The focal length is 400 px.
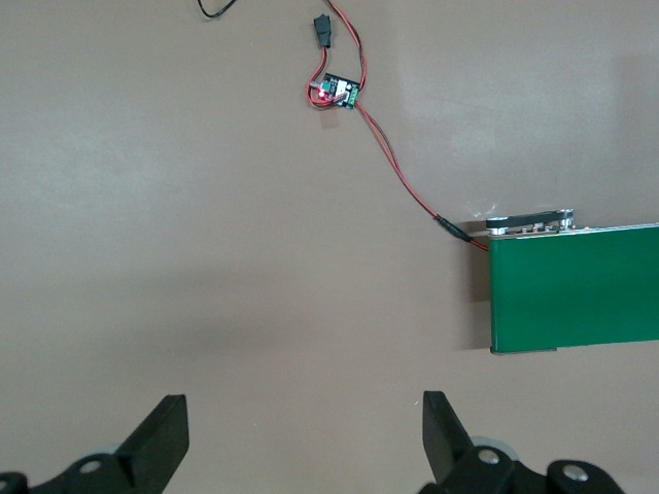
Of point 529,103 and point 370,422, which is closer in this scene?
point 529,103

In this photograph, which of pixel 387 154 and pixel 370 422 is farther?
pixel 370 422

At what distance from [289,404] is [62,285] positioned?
0.382 m

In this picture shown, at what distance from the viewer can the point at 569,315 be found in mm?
503

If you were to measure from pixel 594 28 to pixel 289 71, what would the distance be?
0.403m

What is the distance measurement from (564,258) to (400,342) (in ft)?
0.805

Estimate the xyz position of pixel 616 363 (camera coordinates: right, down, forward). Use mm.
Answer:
(420, 167, 585)

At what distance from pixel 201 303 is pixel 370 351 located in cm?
25.8

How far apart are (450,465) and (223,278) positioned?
0.502 m

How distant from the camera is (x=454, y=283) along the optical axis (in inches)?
22.51

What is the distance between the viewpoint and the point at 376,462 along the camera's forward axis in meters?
0.618

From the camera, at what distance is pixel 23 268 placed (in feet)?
1.905

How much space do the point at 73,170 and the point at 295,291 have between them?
14.03 inches

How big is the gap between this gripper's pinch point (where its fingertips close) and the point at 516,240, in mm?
412

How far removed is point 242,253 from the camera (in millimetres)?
572

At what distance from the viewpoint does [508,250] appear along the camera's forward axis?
1.623ft

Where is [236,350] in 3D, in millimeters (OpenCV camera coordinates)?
(-144, 148, 594)

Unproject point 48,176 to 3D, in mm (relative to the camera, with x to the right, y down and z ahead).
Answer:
(-402, -106, 559)

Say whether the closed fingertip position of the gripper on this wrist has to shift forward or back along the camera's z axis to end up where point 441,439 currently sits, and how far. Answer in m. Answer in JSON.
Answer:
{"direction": "back", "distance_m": 0.041}

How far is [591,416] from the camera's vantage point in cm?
59.9

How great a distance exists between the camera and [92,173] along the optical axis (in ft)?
1.831

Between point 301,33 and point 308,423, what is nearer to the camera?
point 301,33

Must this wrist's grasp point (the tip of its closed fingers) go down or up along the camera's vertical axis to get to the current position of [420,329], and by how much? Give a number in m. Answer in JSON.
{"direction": "down", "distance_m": 0.052}

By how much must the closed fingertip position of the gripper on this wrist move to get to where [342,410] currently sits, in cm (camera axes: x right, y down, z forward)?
(2.5, 17.9, 44.1)

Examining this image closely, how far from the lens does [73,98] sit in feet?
1.780
